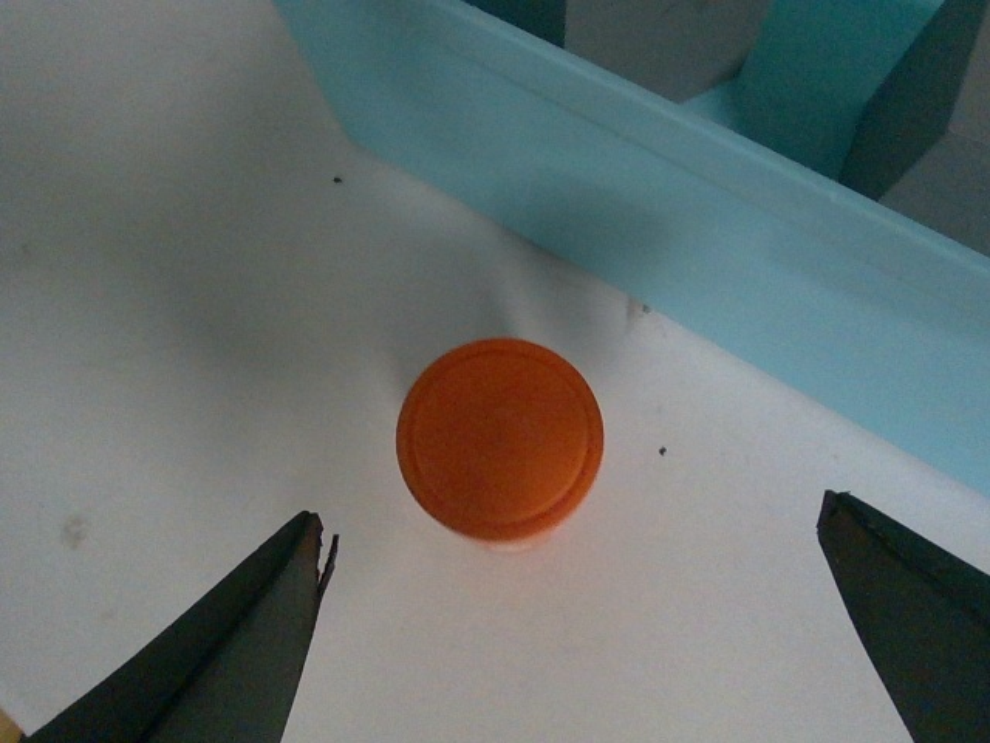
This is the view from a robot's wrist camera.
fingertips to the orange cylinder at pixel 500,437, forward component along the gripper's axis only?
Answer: 0.040 m
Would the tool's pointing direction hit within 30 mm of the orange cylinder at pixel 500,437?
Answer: yes
